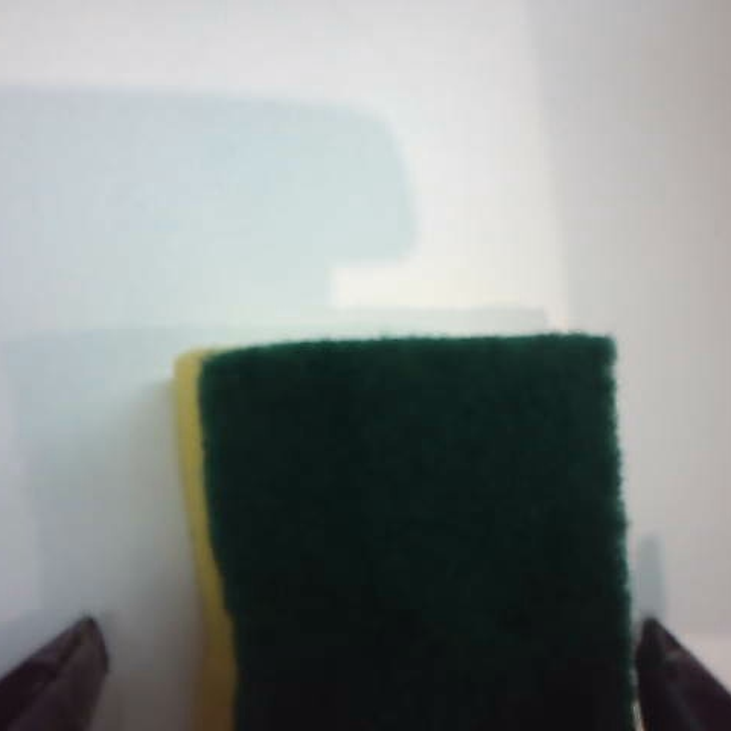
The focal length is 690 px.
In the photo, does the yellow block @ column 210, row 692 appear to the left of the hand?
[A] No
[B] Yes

[B]

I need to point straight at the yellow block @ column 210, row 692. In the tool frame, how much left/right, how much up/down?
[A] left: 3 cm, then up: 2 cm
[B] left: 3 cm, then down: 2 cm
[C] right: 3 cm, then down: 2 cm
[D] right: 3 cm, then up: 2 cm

[B]

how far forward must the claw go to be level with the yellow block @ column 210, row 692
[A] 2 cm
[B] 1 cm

[B]

